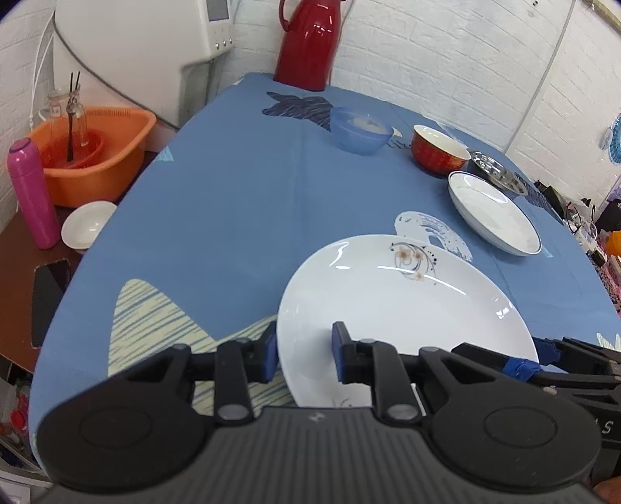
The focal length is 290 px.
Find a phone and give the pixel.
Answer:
(48, 294)

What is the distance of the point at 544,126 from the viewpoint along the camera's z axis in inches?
29.72

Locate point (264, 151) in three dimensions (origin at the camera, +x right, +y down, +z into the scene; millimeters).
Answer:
(-72, -136, 348)

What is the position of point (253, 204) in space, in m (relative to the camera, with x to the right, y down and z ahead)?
(-0.065, -0.052, 0.272)

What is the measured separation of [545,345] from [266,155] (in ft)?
1.162

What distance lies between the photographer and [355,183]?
350 millimetres

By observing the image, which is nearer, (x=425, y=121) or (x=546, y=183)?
(x=425, y=121)

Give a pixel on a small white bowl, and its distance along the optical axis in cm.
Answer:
[87, 225], 37.3 cm

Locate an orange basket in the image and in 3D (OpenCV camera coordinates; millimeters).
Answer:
(92,154), at (-478, -216, 439)

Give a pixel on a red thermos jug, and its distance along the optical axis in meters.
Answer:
(310, 42), 0.545 meters

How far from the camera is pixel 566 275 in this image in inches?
14.78

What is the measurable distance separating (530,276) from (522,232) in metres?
0.090

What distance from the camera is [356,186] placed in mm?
347

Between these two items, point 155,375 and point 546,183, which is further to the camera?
point 546,183

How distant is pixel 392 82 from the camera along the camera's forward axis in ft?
2.355

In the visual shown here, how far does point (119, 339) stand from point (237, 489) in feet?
0.537

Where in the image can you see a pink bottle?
[33, 193]

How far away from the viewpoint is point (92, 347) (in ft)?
0.457

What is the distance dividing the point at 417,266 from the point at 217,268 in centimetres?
15.4

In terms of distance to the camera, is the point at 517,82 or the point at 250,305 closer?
the point at 250,305

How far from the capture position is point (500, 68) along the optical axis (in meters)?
0.634

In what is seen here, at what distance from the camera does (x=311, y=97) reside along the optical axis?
586mm
